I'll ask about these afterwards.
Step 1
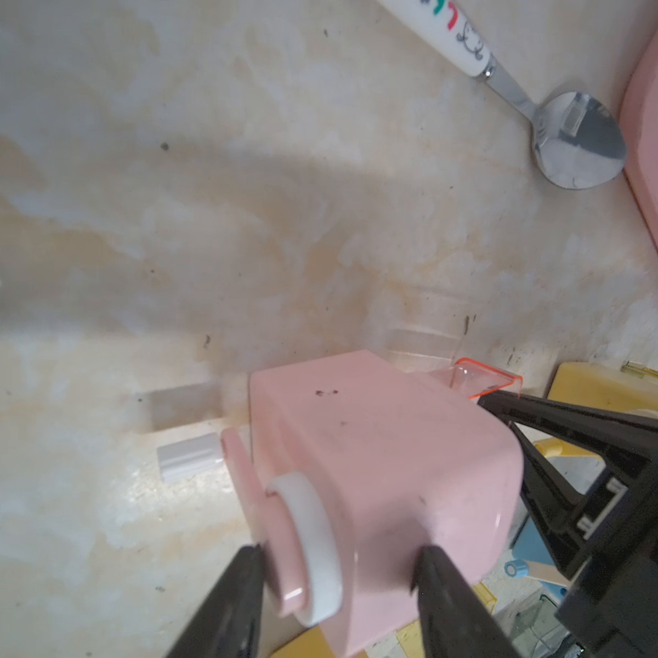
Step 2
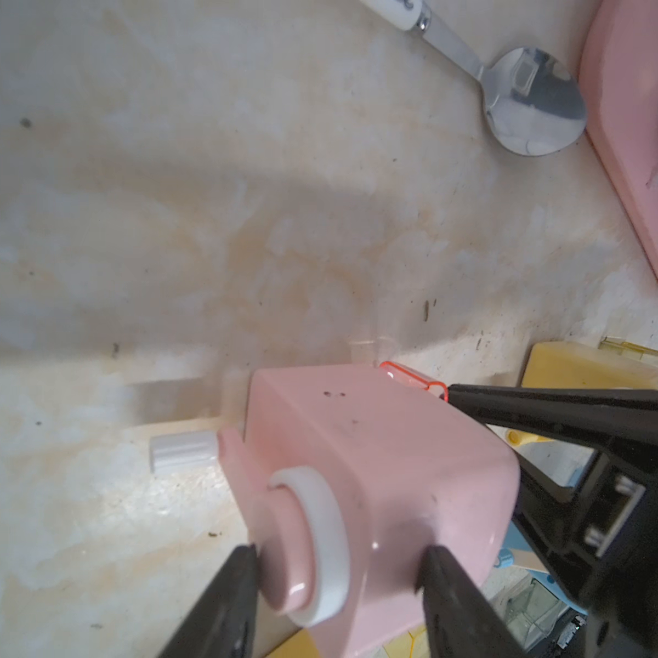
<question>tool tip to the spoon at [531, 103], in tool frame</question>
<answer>Right by 8.8 centimeters, up by 10.1 centimeters, forward by 11.8 centimeters.</answer>
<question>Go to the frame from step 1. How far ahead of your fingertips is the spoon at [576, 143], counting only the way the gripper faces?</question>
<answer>12.9 centimeters.</answer>
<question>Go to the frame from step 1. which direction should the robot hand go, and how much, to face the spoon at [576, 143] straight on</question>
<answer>Right by 11.7 centimeters, up by 8.7 centimeters.</answer>
